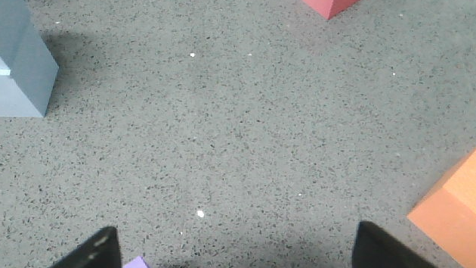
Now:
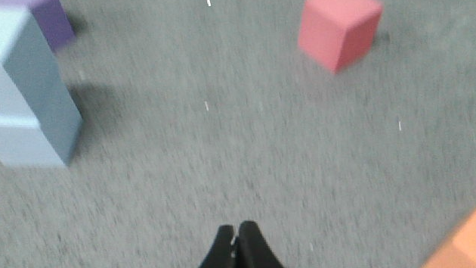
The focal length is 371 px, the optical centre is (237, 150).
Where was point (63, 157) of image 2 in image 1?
[40, 108]
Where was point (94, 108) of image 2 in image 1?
[73, 57]
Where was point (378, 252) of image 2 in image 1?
[368, 199]
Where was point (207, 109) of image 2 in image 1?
[193, 58]
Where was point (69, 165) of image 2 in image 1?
[48, 116]
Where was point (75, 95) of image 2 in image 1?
[50, 44]
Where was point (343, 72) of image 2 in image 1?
[337, 18]
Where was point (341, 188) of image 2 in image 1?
[331, 137]
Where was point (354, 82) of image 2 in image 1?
[348, 29]
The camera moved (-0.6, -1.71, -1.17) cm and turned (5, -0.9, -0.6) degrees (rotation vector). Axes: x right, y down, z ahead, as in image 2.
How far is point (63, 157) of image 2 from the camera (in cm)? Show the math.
Match in image 1: (40, 108)
Lens distortion: small
With the camera's turn undone = (40, 108) rotated by (-5, 0.9, 0.6) degrees = (49, 139)
Disparity in y = 139 - 157 = -18 px
Pixels from centre = 139 - 150 = -11 px
Depth = (focal length × move down - pixels from centre × move ahead) / disparity = (371 × (-1.71) - (-11) × (-1.17)) / (-18) = (-634.41 - 12.87) / (-18) = -647.28 / (-18) = 36.0 cm
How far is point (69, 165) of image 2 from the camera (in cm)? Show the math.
Match in image 1: (48, 116)
Lens distortion: small
With the camera's turn undone = (48, 116) rotated by (-5, 0.9, 0.6) degrees = (56, 147)
Disparity in y = 147 - 165 = -18 px
Pixels from centre = 147 - 150 = -3 px
Depth = (focal length × move down - pixels from centre × move ahead) / disparity = (371 × (-1.71) - (-3) × (-1.17)) / (-18) = (-634.41 - 3.51) / (-18) = -637.92 / (-18) = 35.4 cm
